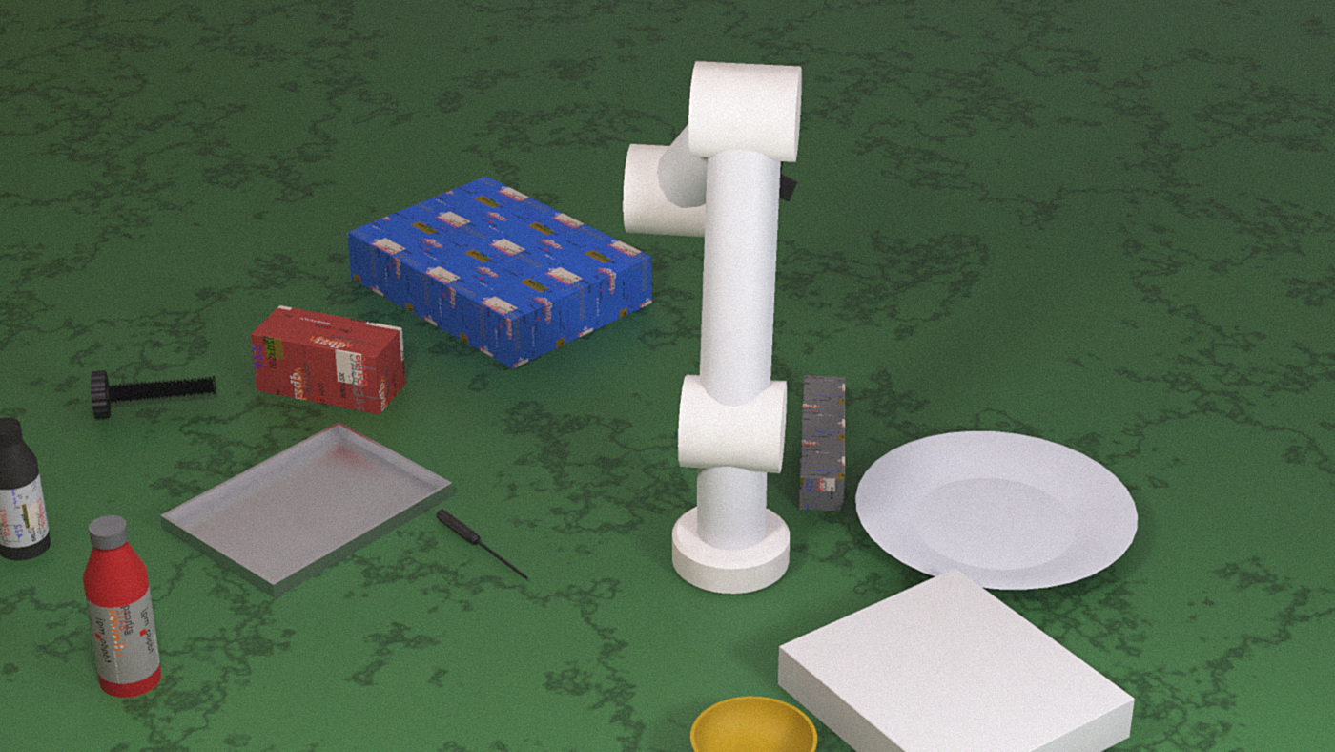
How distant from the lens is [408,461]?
221.1cm

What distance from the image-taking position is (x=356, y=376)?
2296 mm

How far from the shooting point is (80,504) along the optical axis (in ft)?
7.13

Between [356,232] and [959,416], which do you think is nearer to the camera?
[959,416]

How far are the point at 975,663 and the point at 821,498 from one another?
0.31 metres

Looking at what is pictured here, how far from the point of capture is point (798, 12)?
10.594 ft

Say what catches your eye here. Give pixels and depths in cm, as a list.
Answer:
- box (328, 359): 229.7 cm
- screwdriver (469, 535): 211.4 cm

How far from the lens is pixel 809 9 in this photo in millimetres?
3241

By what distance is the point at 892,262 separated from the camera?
2591 millimetres

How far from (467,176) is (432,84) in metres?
0.28

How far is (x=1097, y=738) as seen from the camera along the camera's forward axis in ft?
6.09

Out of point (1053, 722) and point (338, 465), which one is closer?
point (1053, 722)

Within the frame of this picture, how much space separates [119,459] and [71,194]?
0.61 m

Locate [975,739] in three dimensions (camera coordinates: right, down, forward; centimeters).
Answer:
(24.5, 28.9, 181.8)

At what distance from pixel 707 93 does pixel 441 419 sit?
1.825ft

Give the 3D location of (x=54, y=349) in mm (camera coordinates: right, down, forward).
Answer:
(-649, -28, 2422)

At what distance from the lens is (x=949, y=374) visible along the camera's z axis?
238.1cm

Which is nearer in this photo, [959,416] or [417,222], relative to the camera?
[959,416]
